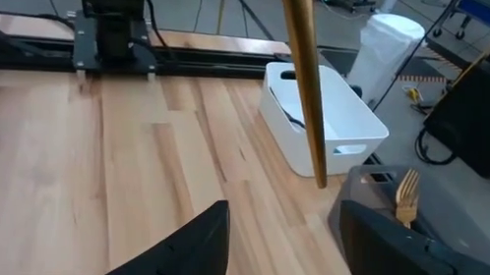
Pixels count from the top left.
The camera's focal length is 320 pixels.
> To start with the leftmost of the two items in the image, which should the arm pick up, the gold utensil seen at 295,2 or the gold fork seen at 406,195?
the gold utensil
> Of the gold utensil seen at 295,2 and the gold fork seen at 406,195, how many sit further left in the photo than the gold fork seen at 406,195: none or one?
one
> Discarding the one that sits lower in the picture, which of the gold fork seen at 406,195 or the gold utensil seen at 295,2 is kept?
the gold utensil
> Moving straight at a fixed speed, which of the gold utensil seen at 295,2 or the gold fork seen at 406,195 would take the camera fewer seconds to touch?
the gold utensil
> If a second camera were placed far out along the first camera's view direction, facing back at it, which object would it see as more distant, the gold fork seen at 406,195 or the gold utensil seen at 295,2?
the gold utensil
